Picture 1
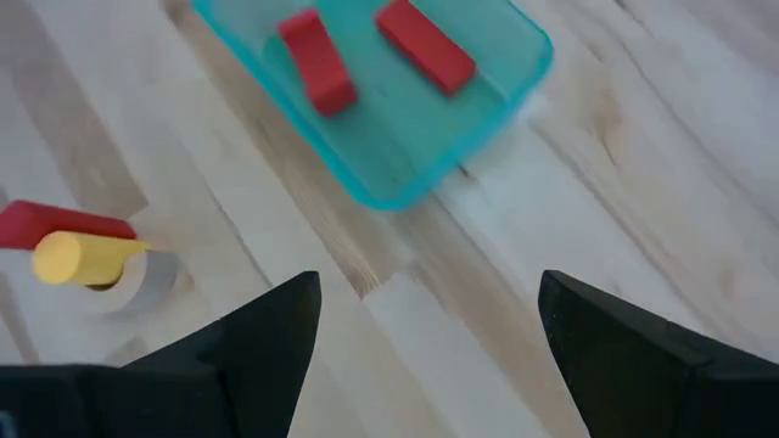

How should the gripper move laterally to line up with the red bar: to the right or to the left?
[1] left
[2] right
[1]
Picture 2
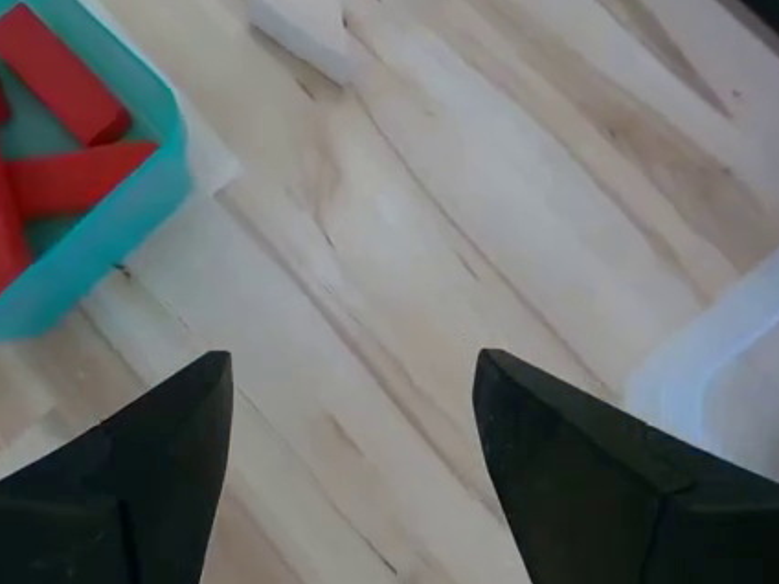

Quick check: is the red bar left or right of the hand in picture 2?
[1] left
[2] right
[1]
